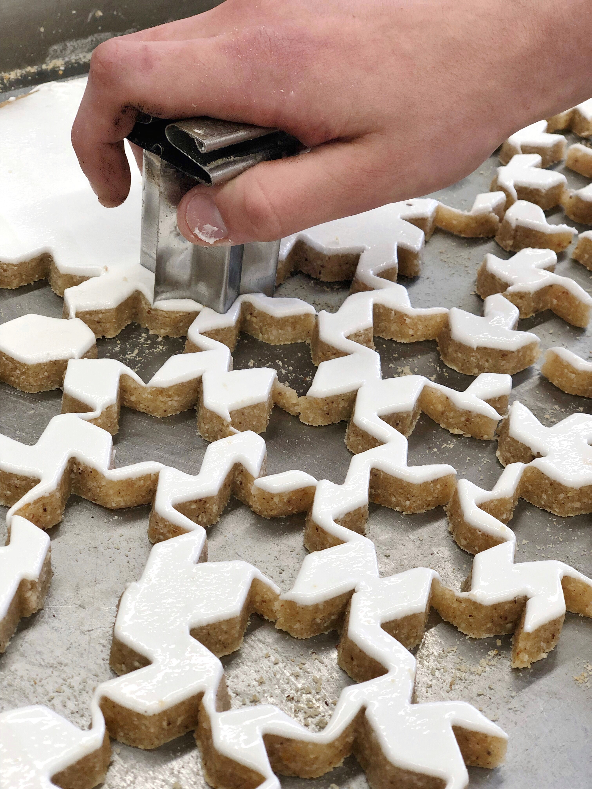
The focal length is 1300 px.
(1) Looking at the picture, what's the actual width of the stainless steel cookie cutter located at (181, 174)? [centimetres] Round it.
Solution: 6 cm
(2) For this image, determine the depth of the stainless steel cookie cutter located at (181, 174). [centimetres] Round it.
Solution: 43 cm
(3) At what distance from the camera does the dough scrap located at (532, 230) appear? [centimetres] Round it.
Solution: 52 cm
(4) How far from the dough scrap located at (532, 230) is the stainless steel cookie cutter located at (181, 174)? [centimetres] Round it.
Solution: 16 cm
